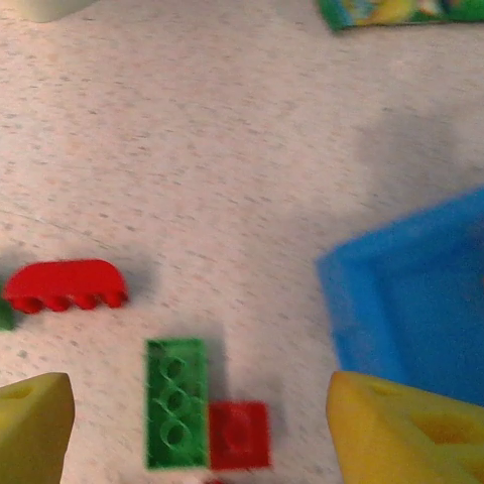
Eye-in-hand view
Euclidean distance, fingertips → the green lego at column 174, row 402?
Something like 0.123m.
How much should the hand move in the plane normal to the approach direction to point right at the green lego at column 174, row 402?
Go 0.012m to the left and 0.092m down.
